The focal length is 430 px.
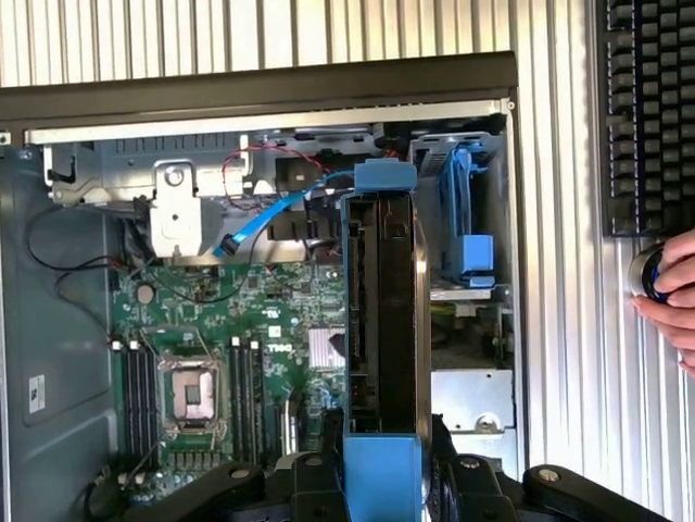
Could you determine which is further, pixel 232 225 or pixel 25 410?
pixel 232 225

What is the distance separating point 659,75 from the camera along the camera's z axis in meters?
0.425

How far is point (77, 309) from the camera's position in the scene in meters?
0.425

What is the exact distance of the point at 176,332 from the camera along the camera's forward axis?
0.479 m

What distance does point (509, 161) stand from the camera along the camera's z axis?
0.991 feet

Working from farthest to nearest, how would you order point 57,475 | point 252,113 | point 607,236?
point 607,236
point 57,475
point 252,113

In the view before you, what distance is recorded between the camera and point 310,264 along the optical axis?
466 millimetres

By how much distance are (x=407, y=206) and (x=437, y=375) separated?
0.223m

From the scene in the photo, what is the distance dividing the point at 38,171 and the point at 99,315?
0.533 feet

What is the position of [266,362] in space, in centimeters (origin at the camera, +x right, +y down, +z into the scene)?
(-8.8, 10.6, 47.1)

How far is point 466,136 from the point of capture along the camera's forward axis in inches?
12.67

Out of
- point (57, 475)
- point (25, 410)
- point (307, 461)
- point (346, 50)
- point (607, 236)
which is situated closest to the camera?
point (307, 461)

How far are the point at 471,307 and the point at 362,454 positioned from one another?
0.916 feet

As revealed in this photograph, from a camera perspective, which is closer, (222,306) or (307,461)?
(307,461)

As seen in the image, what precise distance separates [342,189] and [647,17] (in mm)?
357

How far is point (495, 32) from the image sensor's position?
473mm

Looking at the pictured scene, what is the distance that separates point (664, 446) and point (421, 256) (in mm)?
516

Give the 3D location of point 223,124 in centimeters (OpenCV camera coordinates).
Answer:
(-9.3, -10.6, 31.9)

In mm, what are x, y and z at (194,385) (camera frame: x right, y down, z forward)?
(-169, 133, 475)

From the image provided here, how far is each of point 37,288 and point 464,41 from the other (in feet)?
1.626

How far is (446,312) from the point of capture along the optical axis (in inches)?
15.12

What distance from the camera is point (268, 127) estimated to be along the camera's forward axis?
31.6 cm

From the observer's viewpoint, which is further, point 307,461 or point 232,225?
point 232,225
